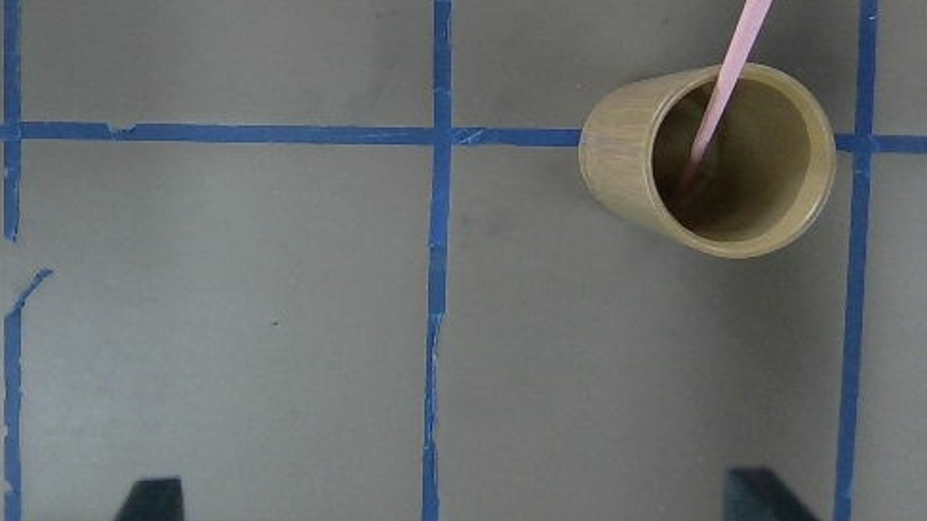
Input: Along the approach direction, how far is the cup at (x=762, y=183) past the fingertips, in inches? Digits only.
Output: 10.7
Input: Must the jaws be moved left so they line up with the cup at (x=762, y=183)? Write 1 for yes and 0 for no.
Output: 0
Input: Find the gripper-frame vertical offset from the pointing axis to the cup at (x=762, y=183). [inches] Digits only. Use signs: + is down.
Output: -0.9
